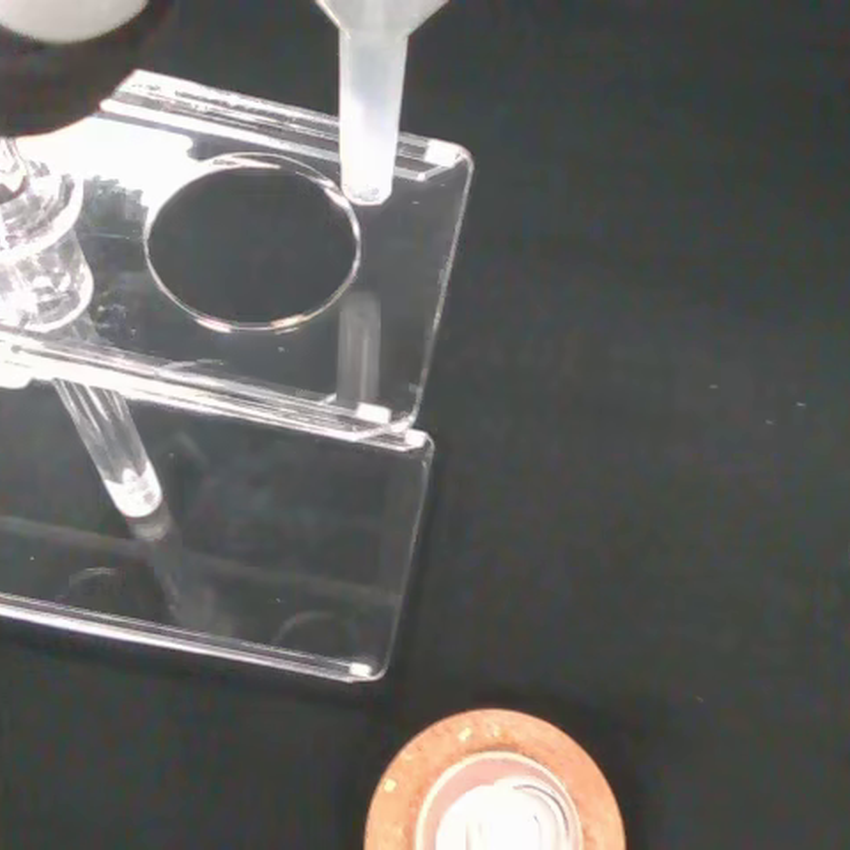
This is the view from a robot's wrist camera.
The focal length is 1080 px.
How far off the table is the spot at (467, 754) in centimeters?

3.1

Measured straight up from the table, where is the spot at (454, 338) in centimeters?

0.0

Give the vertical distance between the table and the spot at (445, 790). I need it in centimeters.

3.6

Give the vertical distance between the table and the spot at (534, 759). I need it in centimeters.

3.1

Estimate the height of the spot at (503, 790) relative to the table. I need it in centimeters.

5.5

